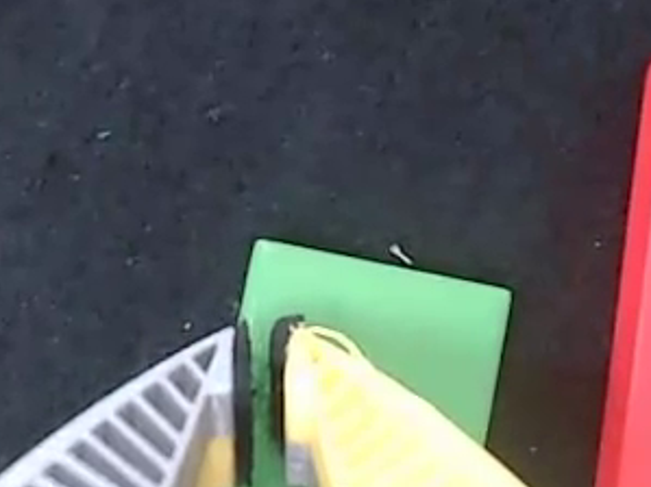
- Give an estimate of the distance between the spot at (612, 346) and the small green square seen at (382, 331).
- 1.4 inches
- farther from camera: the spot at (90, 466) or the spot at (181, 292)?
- the spot at (181, 292)
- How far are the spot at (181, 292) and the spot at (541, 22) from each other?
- 2.5 inches
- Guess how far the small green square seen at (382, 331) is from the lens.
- 5.0 inches
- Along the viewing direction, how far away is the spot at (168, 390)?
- 4.4 inches
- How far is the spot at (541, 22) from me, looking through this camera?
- 5.5 inches
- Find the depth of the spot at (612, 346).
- 5.5 inches
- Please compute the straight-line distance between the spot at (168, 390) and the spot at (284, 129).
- 1.7 inches
